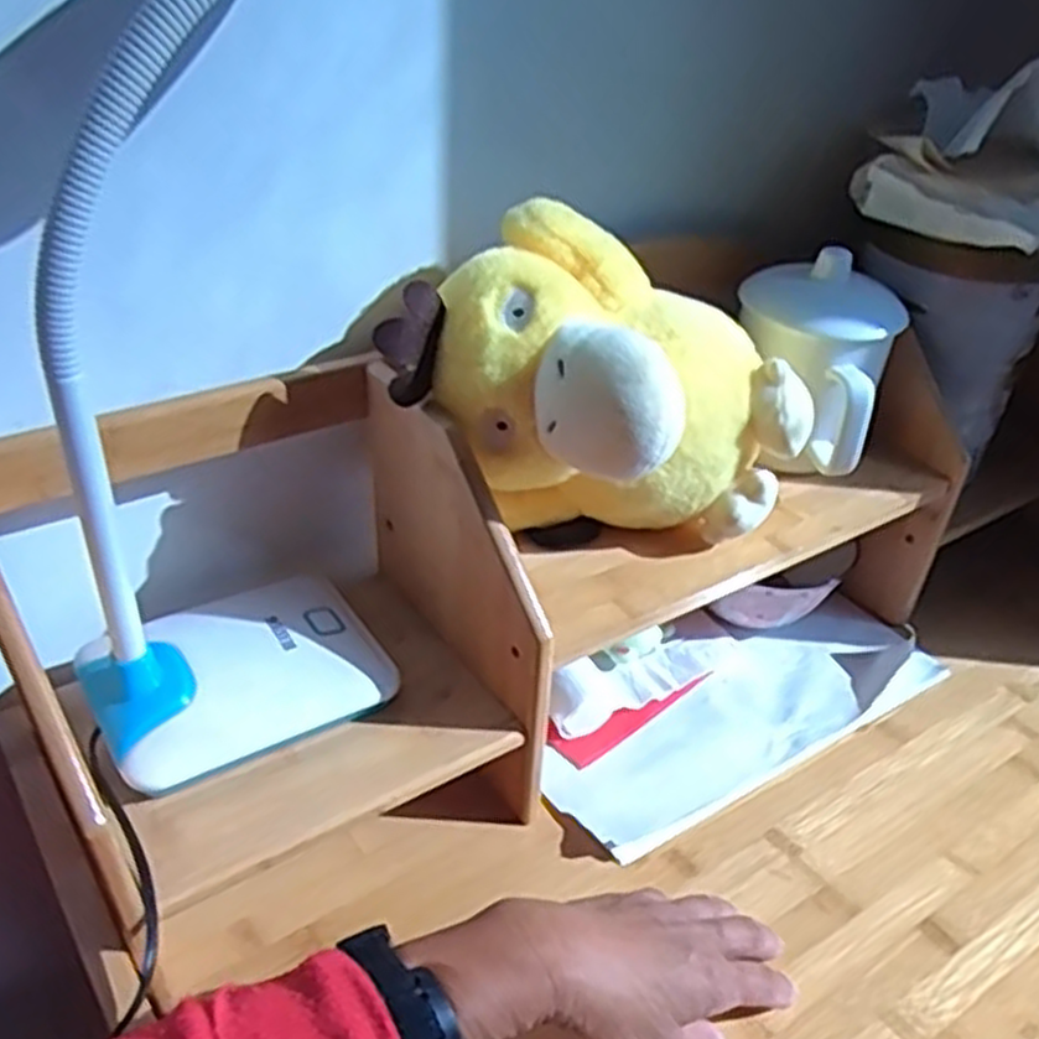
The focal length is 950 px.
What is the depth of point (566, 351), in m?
0.420
